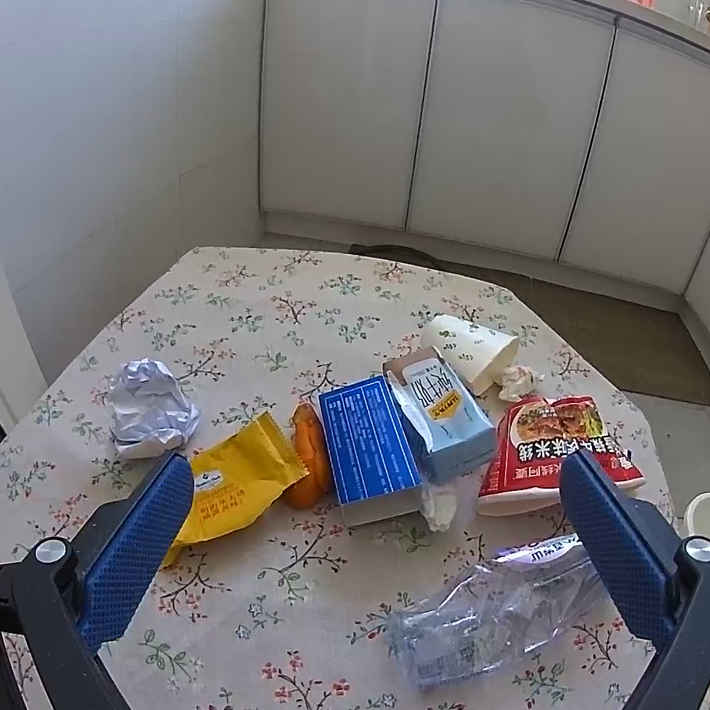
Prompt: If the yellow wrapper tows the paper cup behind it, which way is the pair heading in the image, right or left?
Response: left

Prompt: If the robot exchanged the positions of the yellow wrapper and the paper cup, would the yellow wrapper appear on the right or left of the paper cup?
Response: right

